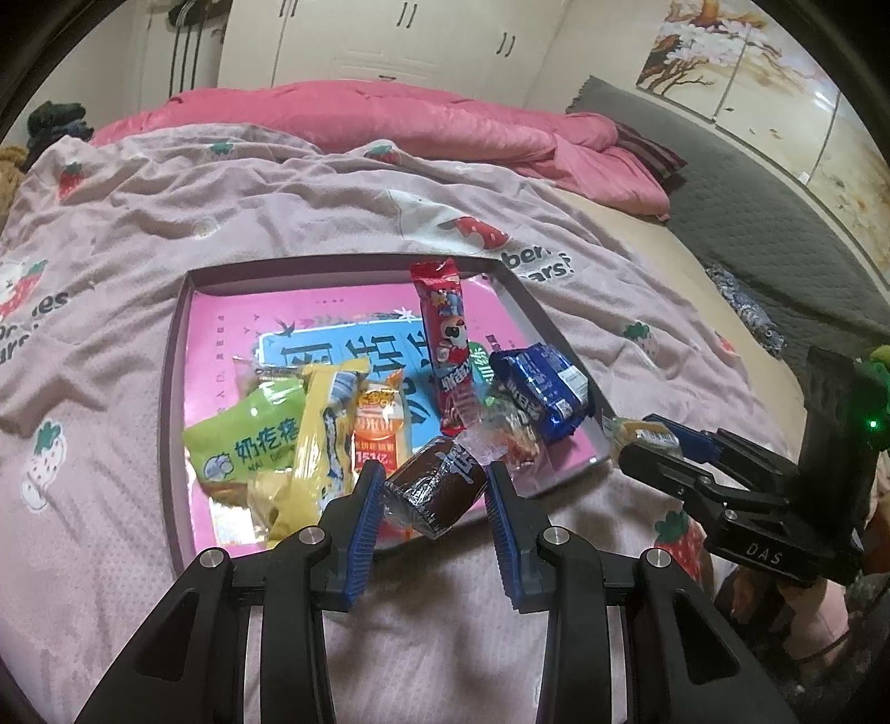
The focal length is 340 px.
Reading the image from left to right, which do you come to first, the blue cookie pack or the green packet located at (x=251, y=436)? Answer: the green packet
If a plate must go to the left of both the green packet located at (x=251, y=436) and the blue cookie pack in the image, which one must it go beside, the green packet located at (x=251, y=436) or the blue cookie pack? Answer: the green packet
